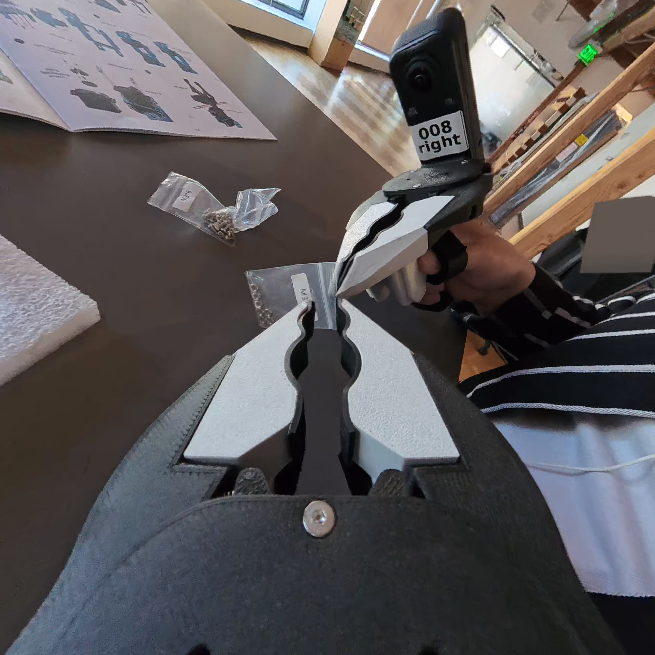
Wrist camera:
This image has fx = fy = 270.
What's the extra depth of pixel (x=377, y=318) beyond pixel (x=647, y=634), in centimetres? A rough figure will do.
16
What is the Euclidean distance between pixel (x=592, y=503) and pixel (x=377, y=318), in centimetres? A rough figure will do.
17
Tell me the distance from the viewpoint to pixel (x=230, y=362). Measure in centimetres. A rough figure will do.
9
need distance pixel (x=136, y=104) to pixel (x=451, y=174)
Measure in centimetres. A rough figure will do.
27
